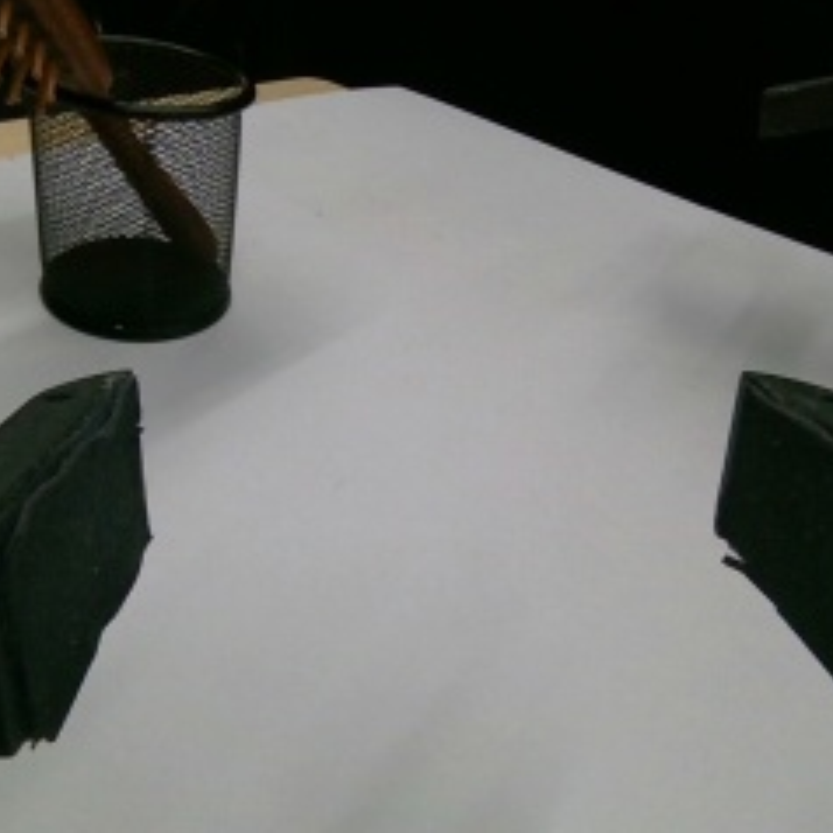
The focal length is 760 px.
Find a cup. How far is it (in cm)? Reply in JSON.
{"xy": [141, 145], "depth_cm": 26.7}
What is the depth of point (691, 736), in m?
0.218
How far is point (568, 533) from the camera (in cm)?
27.6
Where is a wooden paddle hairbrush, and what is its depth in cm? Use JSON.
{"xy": [22, 36], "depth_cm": 22.1}
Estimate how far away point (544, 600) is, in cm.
24.8
